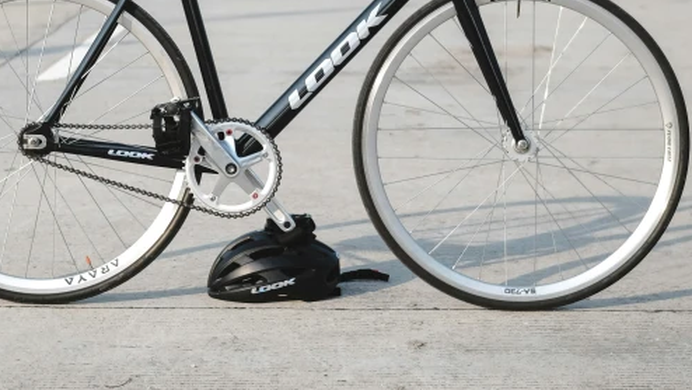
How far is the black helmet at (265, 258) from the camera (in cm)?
436.7
